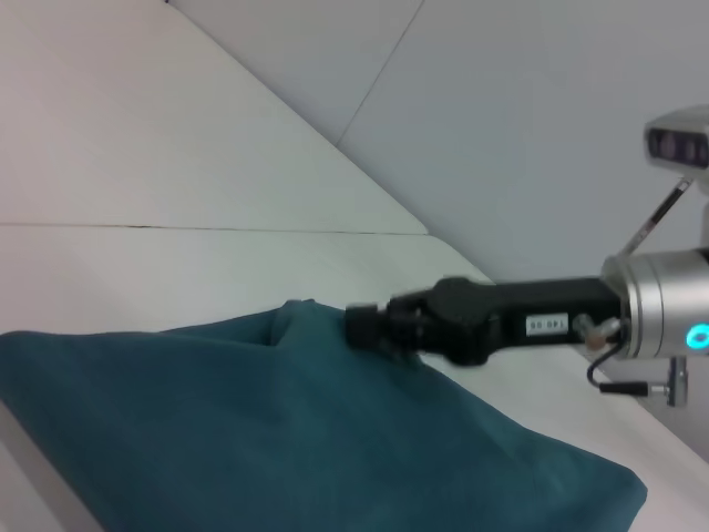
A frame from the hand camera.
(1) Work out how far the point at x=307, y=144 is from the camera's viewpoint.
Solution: 84.5 cm
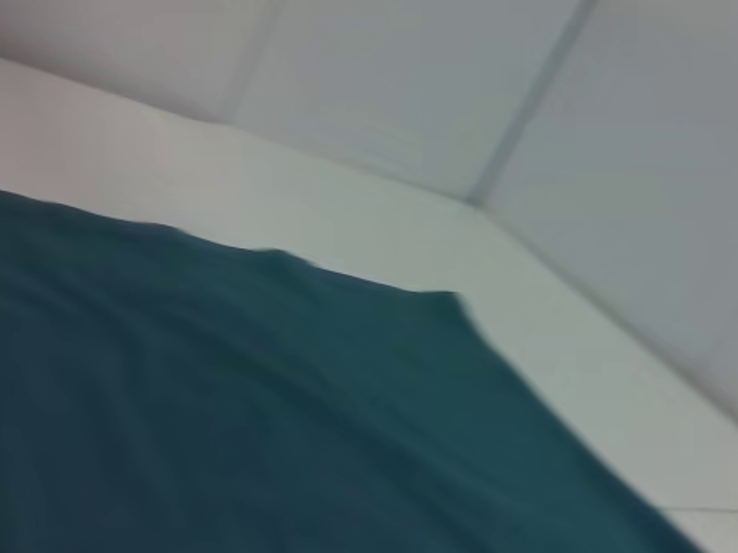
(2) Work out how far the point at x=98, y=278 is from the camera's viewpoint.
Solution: 54.7 cm
